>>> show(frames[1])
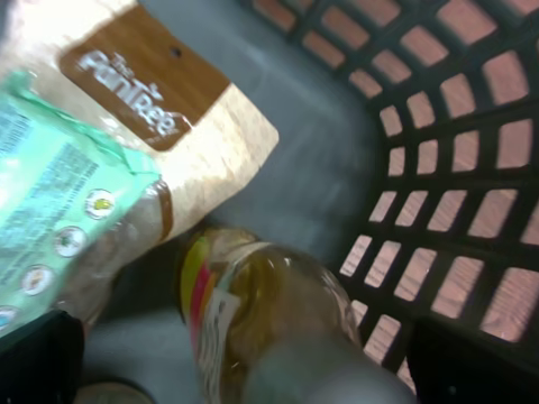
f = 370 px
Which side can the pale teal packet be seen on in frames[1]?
left
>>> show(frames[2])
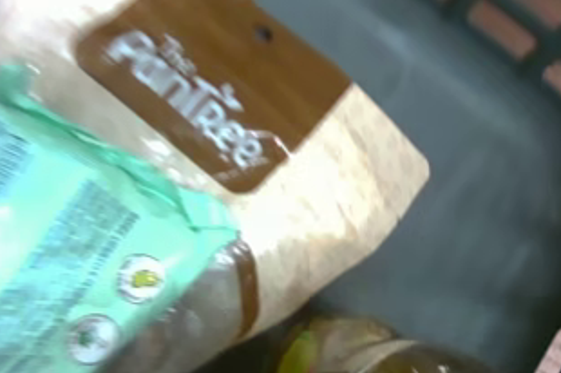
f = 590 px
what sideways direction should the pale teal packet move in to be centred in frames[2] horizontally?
right
